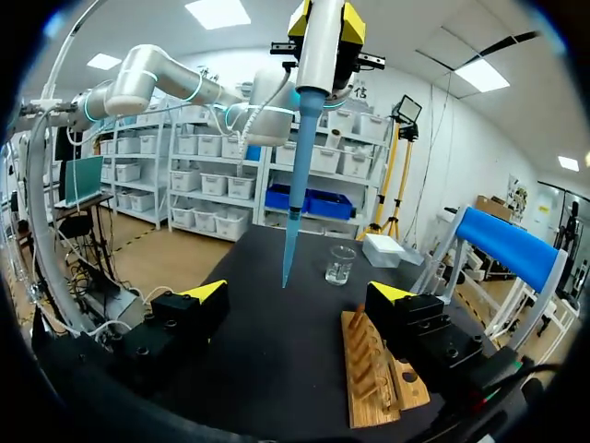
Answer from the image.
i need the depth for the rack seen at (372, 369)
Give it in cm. Approximately 18.1 cm.
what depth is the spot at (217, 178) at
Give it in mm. Approximately 1903 mm.
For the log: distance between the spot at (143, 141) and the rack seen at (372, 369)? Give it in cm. Approximately 286.3 cm.
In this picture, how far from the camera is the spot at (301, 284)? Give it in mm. Approximately 443 mm.
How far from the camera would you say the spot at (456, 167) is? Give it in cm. Approximately 214.6 cm.
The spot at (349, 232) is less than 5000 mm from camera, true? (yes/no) Yes.
